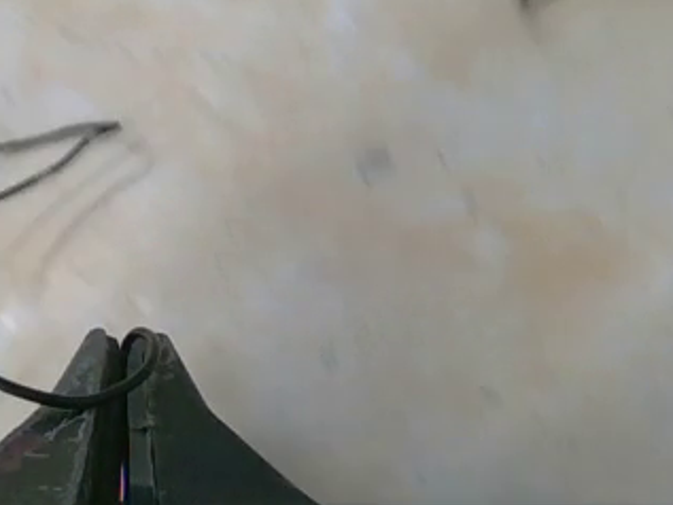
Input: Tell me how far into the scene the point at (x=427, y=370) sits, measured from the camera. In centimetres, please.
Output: Around 17.3 centimeters.
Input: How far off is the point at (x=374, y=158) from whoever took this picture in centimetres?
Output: Around 18.5 centimeters.
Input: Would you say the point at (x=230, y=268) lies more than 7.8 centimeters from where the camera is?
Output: Yep.
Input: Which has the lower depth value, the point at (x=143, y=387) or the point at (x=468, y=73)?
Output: The point at (x=143, y=387).
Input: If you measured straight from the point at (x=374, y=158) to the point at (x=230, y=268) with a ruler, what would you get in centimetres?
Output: Around 3.6 centimeters.
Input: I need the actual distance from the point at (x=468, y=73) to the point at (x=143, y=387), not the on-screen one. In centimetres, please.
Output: Around 10.3 centimeters.
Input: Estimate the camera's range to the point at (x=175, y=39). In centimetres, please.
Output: Around 19.8 centimeters.
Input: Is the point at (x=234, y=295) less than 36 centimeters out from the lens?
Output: Yep.
